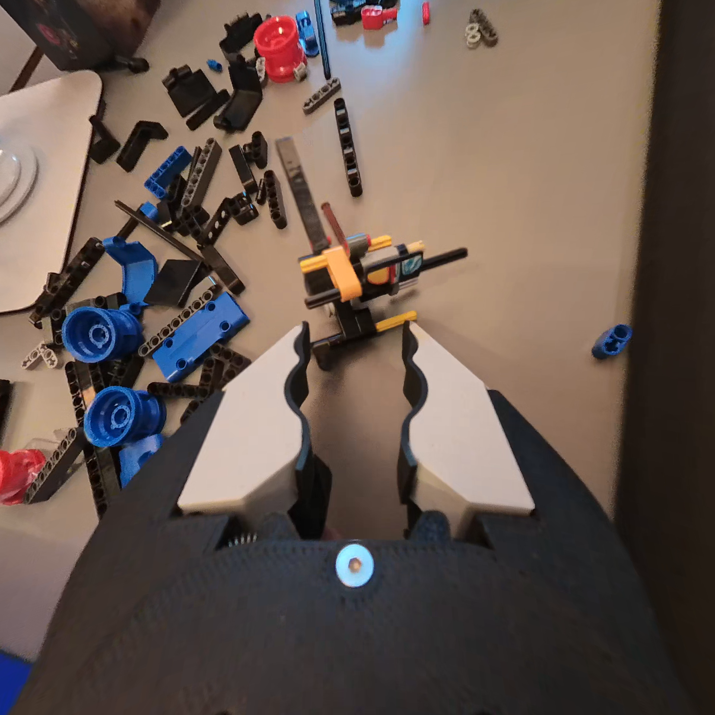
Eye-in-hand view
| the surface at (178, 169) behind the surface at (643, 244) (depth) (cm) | 7.5 |
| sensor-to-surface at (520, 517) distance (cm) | 6.0 |
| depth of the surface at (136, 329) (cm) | 17.8 |
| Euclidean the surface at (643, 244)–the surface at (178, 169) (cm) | 28.1 |
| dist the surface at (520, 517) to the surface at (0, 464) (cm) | 24.3 |
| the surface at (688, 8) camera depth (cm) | 15.1 |
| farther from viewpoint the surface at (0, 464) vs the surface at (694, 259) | surface at (0, 464) |
